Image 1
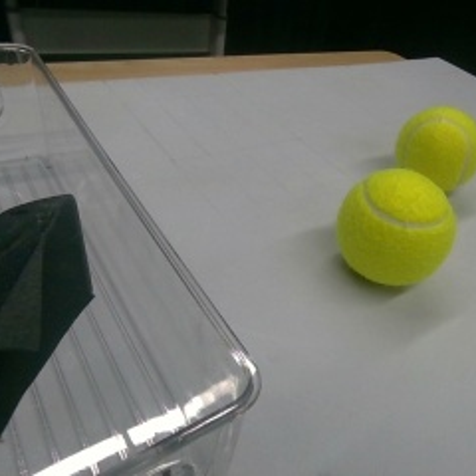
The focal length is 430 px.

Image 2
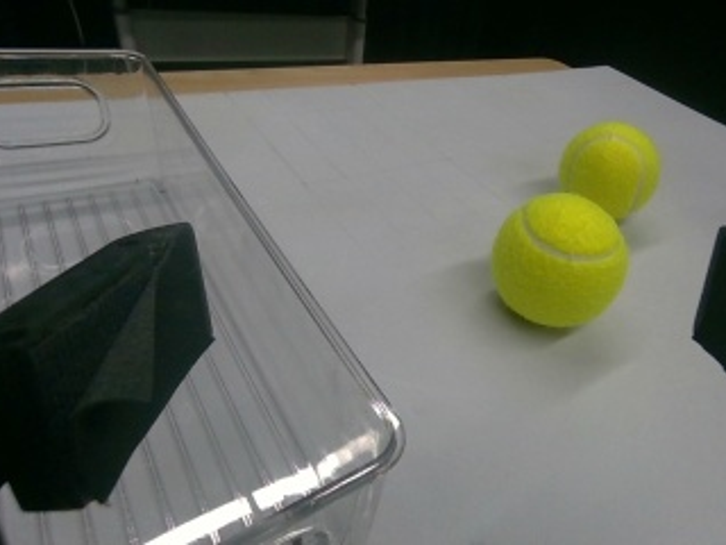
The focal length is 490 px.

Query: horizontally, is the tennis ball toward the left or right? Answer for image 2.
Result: Right.
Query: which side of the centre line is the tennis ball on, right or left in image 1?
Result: Right.
